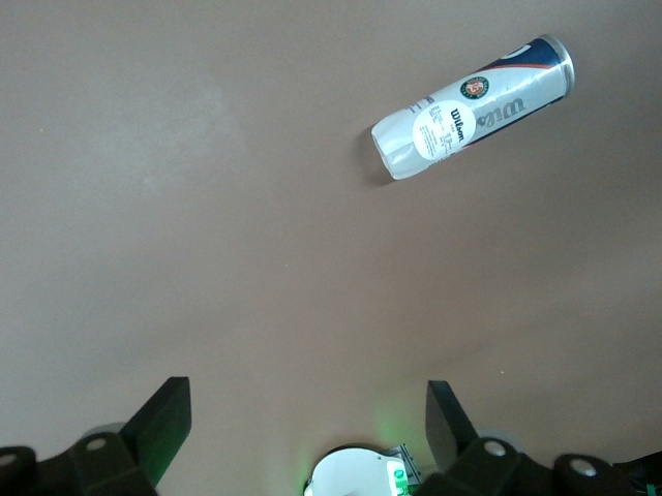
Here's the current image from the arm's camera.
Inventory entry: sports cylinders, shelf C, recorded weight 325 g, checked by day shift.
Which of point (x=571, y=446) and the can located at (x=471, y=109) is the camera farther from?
point (x=571, y=446)
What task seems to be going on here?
A gripper seems to be approaching an item lying on a plain surface, perhaps to pick it up.
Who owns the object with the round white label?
Can't tell from the photo.
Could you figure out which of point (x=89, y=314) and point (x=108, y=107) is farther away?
point (x=89, y=314)
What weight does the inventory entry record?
325 g
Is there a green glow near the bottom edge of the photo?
Yes, there is a green glow near the bottom edge.
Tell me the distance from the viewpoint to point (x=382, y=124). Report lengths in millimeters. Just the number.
459
